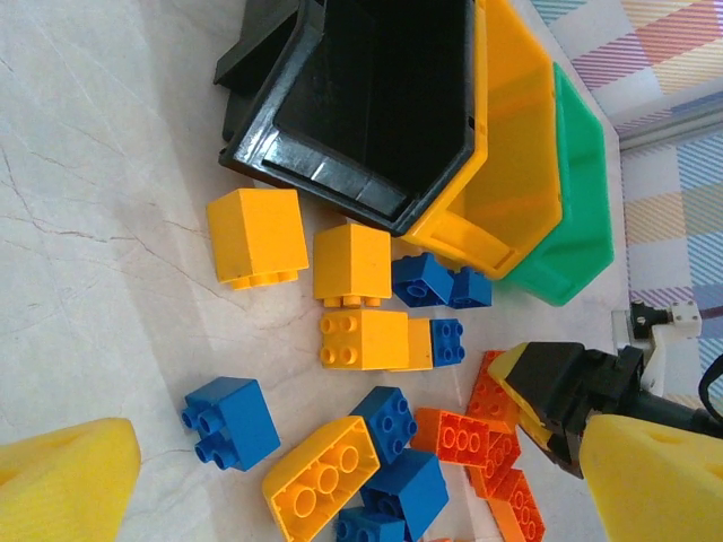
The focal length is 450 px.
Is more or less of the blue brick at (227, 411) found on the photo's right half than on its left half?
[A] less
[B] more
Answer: A
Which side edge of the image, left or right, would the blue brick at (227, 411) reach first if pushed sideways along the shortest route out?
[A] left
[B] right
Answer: A
